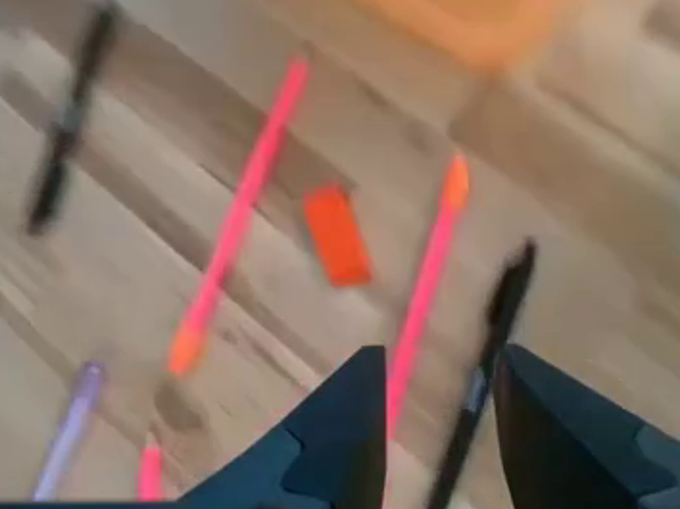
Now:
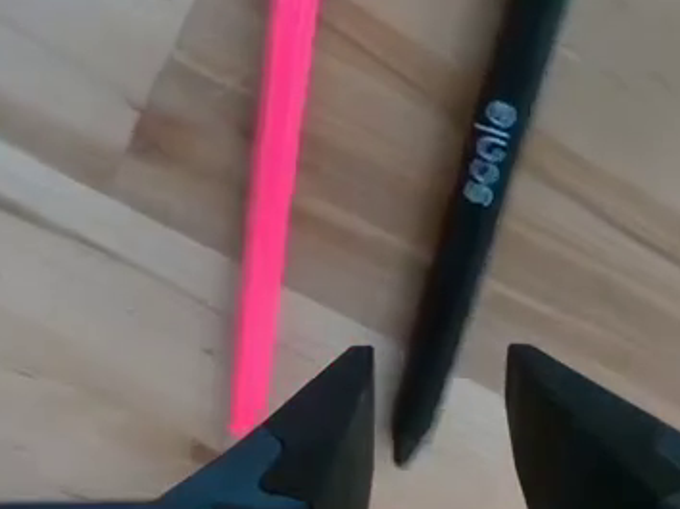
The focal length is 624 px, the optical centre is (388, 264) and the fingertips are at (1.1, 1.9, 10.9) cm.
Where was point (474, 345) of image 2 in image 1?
[469, 481]
